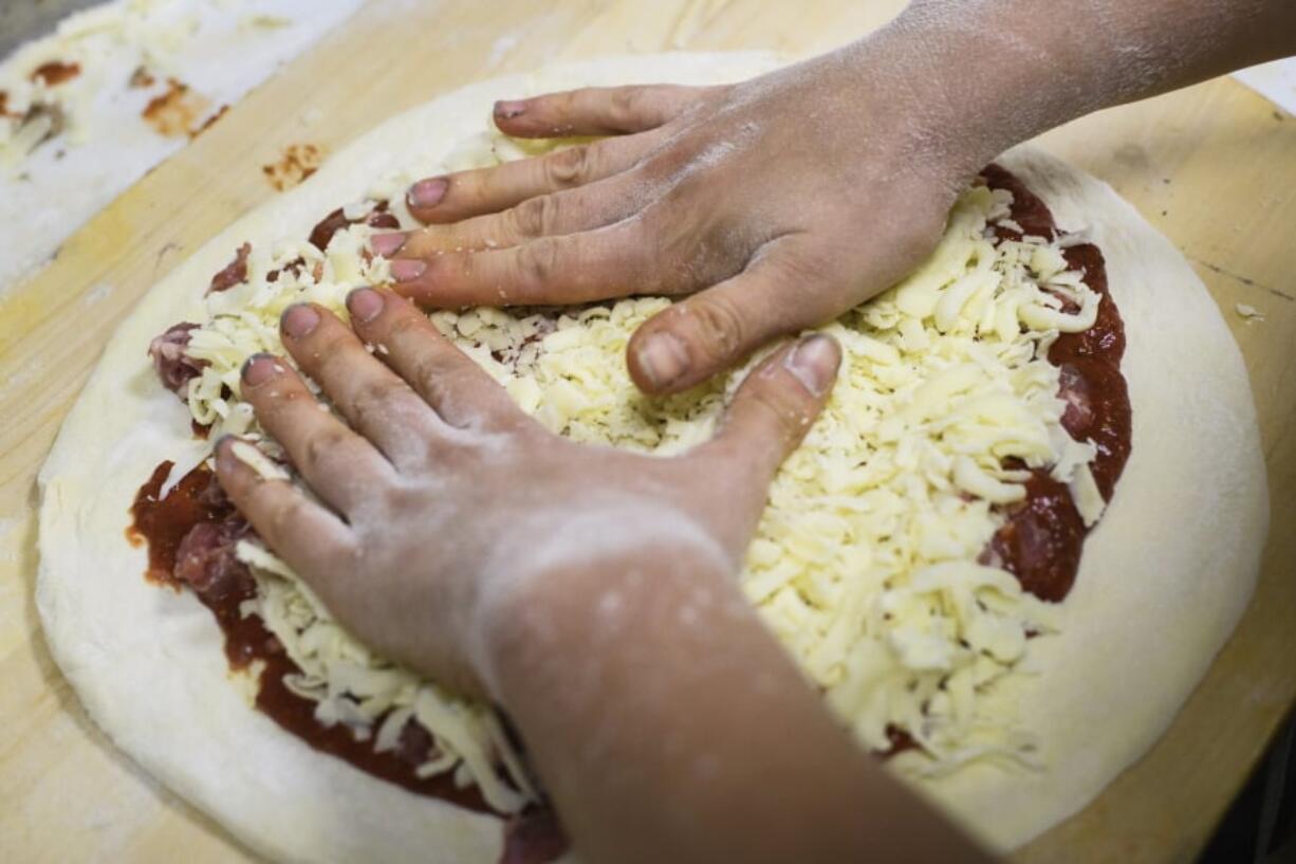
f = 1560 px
[request] How long is the pizza dough @ (337,808) please in mm?
[reply] about 370 millimetres
